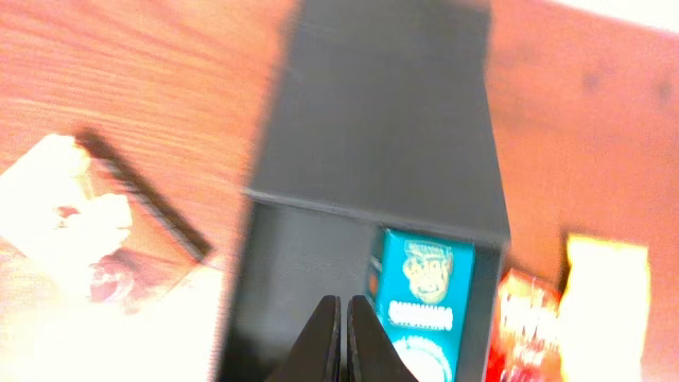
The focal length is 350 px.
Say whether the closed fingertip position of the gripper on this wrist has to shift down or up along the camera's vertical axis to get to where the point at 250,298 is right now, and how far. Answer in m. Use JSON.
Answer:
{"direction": "down", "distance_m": 0.061}

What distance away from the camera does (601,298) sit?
1.176 feet

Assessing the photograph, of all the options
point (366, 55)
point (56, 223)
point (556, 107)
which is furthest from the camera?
point (556, 107)

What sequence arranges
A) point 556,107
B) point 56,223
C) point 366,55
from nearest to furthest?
1. point 56,223
2. point 366,55
3. point 556,107

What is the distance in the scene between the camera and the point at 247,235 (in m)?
0.306

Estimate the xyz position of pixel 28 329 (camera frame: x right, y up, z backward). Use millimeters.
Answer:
(-254, -112, -277)

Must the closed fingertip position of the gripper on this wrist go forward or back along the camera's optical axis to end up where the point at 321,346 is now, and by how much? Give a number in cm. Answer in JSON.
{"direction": "back", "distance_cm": 2.9}

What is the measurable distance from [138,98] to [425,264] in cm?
28.3

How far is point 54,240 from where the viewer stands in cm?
26.9

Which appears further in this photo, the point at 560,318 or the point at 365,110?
the point at 560,318

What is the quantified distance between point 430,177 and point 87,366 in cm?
32.2

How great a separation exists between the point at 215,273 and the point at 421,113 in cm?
23.1

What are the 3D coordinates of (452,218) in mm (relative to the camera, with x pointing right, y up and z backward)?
(84, -20, -262)

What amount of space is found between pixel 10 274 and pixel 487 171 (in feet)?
1.321

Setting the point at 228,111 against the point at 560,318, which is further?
the point at 560,318

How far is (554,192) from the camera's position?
0.357 meters

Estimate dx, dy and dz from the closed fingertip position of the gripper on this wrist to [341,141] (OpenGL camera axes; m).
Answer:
(0.000, 0.072, -0.175)

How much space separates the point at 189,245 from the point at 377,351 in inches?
10.80

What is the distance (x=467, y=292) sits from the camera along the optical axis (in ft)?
0.913

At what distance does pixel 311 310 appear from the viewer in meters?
0.311

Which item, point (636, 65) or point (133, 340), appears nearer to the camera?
point (133, 340)

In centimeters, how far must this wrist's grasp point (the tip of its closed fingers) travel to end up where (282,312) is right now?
23.0

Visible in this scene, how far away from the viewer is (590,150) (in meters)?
0.366

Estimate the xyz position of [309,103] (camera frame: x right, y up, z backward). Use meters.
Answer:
(-0.027, 0.072, -0.281)

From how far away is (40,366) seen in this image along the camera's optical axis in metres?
0.277

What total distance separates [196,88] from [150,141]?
0.203 feet

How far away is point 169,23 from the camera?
0.305m
